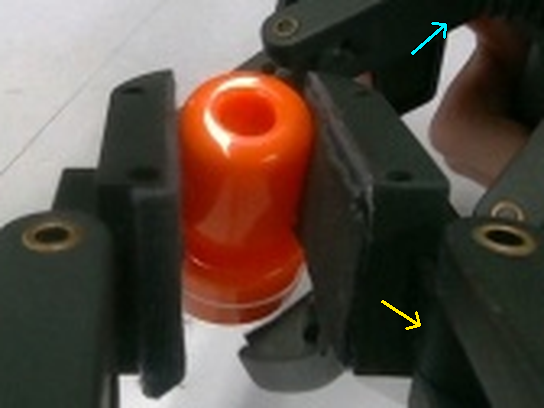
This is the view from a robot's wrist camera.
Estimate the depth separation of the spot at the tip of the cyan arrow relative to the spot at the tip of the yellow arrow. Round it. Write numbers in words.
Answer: seven centimetres
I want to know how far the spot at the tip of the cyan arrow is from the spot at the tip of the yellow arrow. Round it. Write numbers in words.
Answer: nine centimetres
